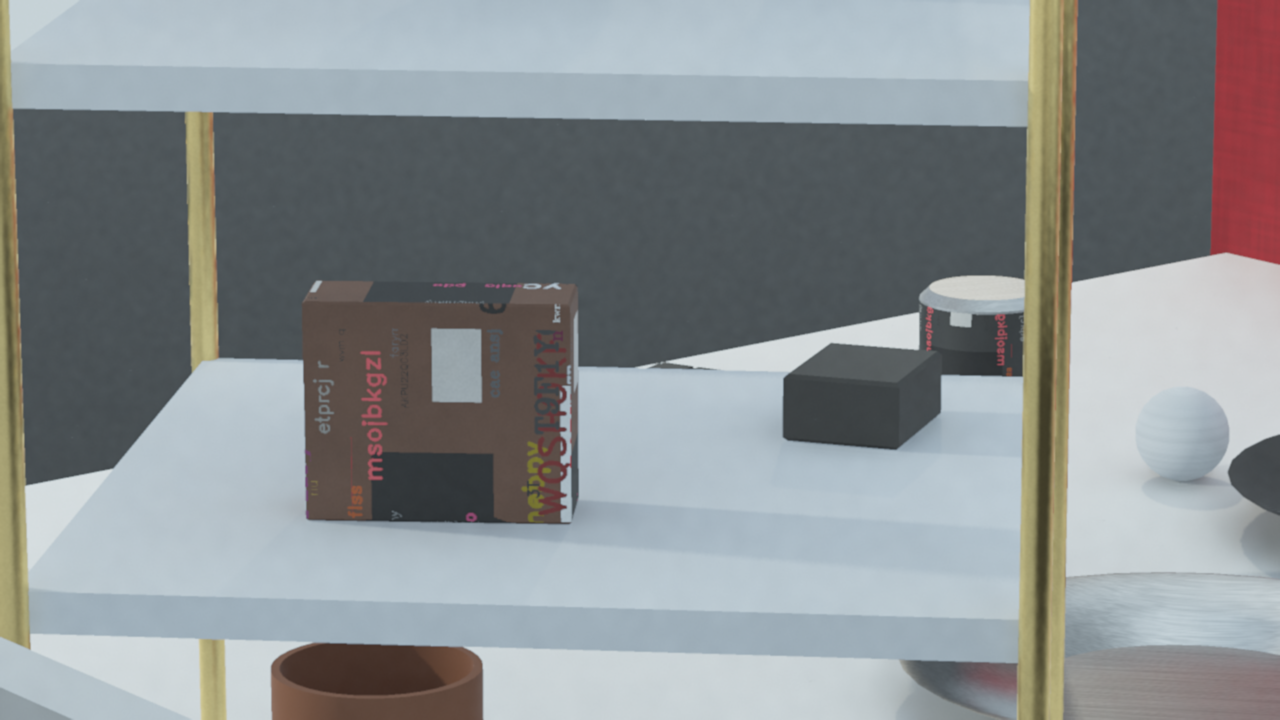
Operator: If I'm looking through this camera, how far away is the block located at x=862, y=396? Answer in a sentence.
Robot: That's 155 cm.
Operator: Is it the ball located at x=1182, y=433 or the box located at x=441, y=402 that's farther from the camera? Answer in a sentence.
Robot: It would be the ball.
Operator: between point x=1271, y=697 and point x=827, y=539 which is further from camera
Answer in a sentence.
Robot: Point x=1271, y=697 is deeper.
